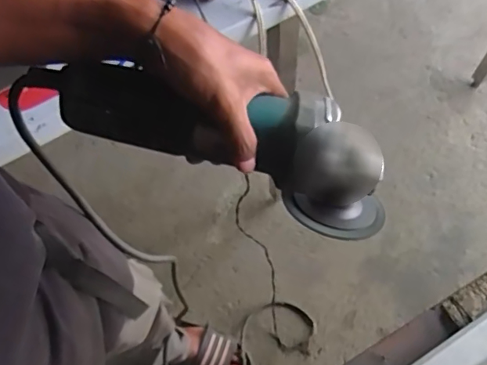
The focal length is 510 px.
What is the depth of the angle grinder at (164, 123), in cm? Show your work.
Edges: (31, 68), (385, 216)
Physical span ≈ 31.2 cm
Span in the image = √((385 - 31)² + (216 - 68)²) = 384 px
Distance = focal length · physical span / span in the image = 510 · 31.2 / 384 = 41.4 cm
